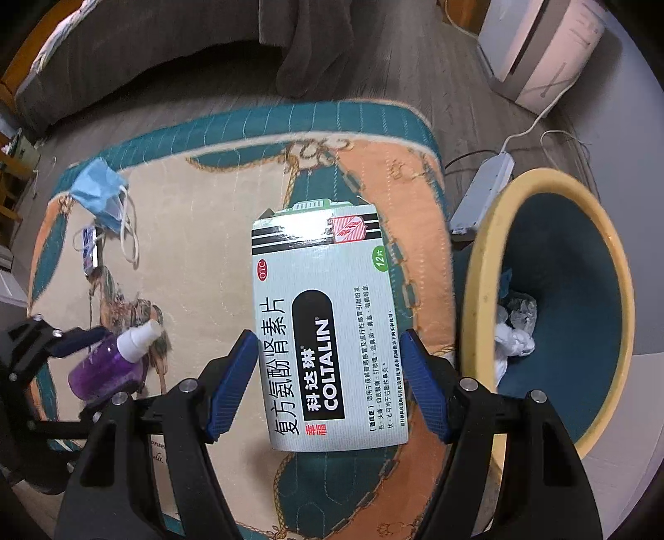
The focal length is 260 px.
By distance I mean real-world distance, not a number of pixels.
Prompt: From the spot at pixel <184, 322>, how far is the spot at pixel <167, 254>? Roughly is fine.
Response: 61 mm.

Prompt: Guess how far the spot at pixel <142, 279> is from the lens. Roughly is fine.
Response: 183 mm.

Prompt: How distant is the spot at pixel <421, 142> from the spot at pixel <179, 273>? Roughly is fine.
Response: 235 mm.

Prompt: State how much farther from the camera the spot at pixel <421, 142> is than the spot at pixel <380, 313>. Roughly is fine.
Response: 78 mm.

Prompt: Would the spot at pixel <292, 88> be farther from the viewpoint than the spot at pixel <167, 254>? True or false?
Response: True.

Prompt: Along the viewing direction, how far away is the spot at pixel <184, 322>? Roughly is fine.
Response: 173 mm.

Prompt: The spot at pixel <179, 273> is how far from the camera? Roughly is fine.
Response: 185 mm.

